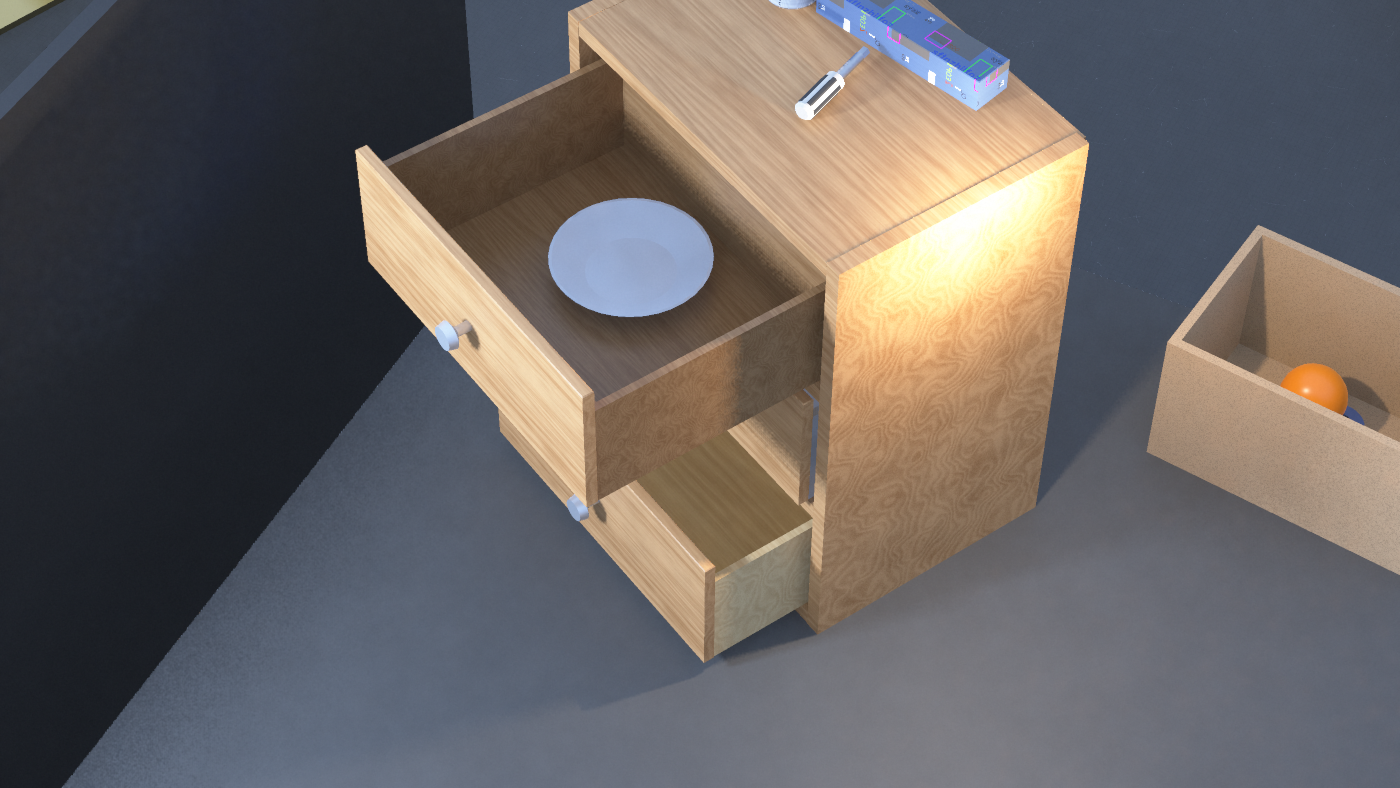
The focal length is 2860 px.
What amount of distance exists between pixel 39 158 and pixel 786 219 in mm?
705

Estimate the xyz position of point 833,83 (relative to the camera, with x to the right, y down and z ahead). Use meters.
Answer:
(0.120, -0.280, 2.573)

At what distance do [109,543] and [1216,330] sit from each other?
3.890ft

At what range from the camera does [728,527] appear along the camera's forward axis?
2.889 metres

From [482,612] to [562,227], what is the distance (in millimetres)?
419

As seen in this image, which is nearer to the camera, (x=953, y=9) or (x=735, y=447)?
(x=735, y=447)

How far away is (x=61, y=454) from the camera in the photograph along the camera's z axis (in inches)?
112.87

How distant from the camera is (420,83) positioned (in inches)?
130.80

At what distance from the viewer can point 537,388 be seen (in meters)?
2.451

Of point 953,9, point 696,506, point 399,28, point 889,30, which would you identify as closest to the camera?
point 889,30

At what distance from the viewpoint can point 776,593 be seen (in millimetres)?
2782

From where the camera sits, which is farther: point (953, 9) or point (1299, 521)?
point (953, 9)

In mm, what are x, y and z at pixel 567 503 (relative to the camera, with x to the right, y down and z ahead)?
(-131, 108, 2817)

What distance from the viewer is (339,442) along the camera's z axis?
2.988 m

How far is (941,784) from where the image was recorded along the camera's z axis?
271.0 centimetres

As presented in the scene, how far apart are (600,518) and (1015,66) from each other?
67.53 inches

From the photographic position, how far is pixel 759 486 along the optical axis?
292.5 centimetres

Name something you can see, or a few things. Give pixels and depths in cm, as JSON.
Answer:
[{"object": "plate", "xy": [630, 257], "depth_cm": 267.3}]
